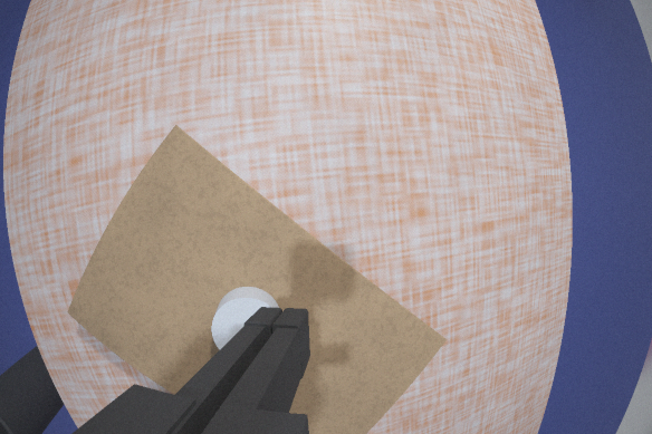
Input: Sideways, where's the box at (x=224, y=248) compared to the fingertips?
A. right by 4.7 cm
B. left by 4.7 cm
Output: B
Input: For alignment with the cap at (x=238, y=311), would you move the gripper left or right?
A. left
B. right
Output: A
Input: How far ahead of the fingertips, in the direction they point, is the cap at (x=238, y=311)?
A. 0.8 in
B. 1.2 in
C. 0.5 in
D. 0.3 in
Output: B
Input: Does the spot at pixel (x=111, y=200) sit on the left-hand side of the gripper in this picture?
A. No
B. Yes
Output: B
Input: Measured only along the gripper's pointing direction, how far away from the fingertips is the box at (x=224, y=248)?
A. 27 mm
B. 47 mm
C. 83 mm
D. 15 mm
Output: B
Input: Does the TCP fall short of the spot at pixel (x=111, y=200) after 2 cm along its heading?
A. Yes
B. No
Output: A
